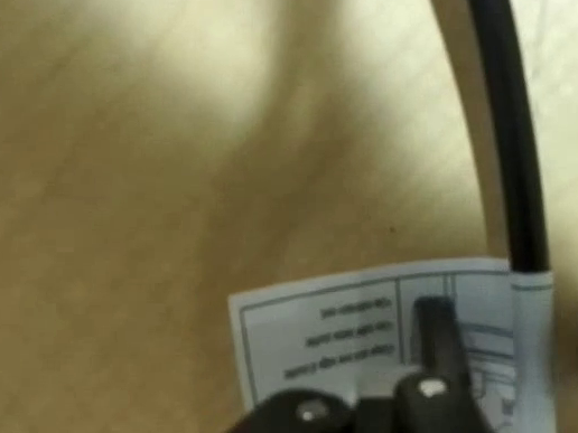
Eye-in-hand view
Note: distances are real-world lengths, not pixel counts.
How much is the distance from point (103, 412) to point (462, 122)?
10 centimetres
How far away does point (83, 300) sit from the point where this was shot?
18 centimetres
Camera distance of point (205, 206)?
17 centimetres
